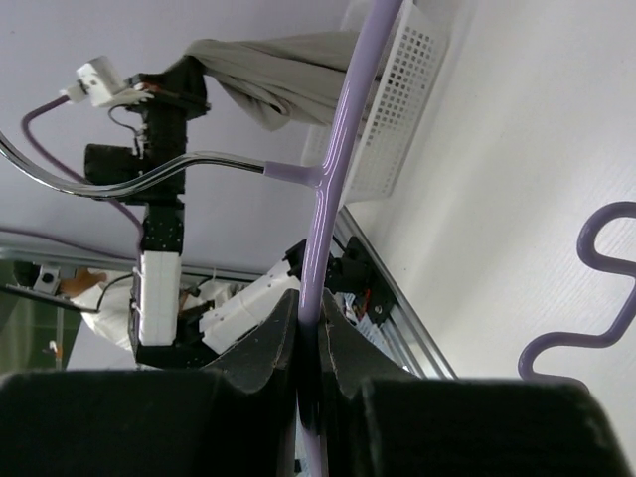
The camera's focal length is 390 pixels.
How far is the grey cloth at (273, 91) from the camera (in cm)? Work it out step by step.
Physical size ≈ 12.7 cm
Edge pixels: (271, 40), (276, 128)
Size in pixels = √((276 - 271)² + (128 - 40)²) = 88 px
Depth = focal length · physical size / size in pixels = 390 · 12.7 / 88 = 56.3 cm
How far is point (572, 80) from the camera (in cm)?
39.8
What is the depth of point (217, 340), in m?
0.657
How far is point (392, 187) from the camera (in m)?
0.679
